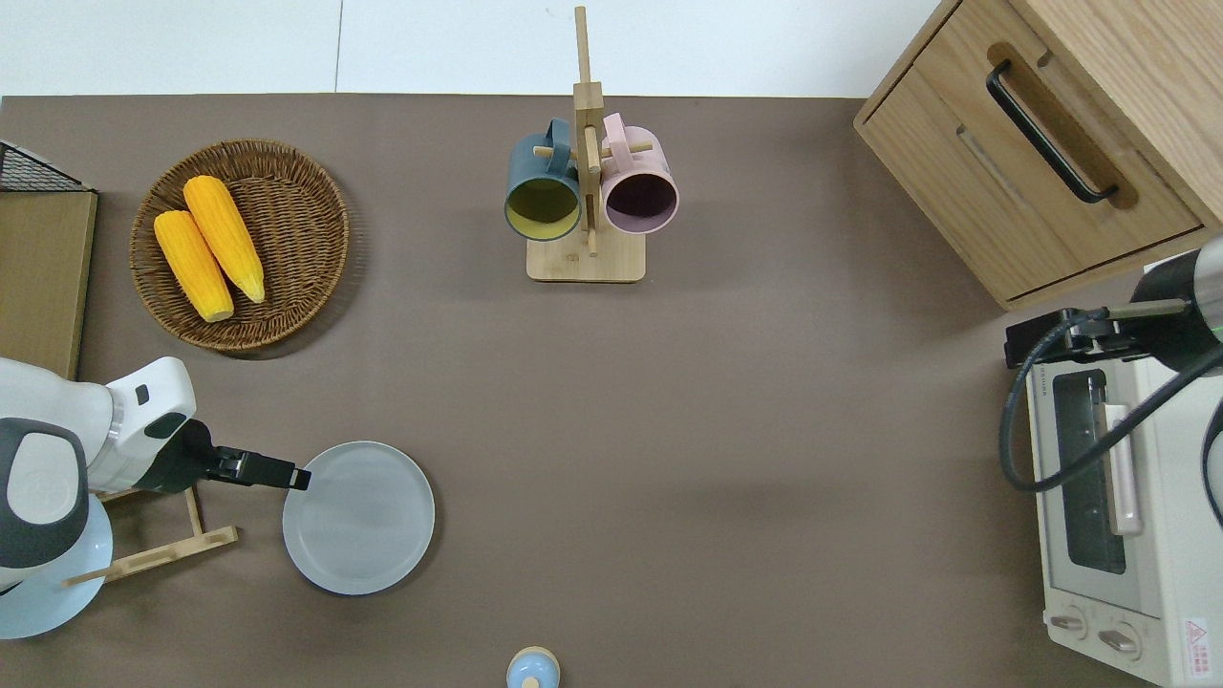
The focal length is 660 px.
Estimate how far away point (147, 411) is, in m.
0.573
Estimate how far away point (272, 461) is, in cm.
67.0
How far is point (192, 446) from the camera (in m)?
0.630
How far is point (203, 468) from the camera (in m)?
0.639
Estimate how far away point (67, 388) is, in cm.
54.2
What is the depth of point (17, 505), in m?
0.459
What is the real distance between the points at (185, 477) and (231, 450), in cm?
5.6
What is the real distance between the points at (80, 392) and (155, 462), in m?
0.091
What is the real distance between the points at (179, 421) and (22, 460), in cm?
12.1
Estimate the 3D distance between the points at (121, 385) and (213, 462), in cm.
10.8
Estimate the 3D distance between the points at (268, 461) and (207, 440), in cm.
5.8
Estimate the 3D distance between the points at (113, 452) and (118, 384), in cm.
6.7
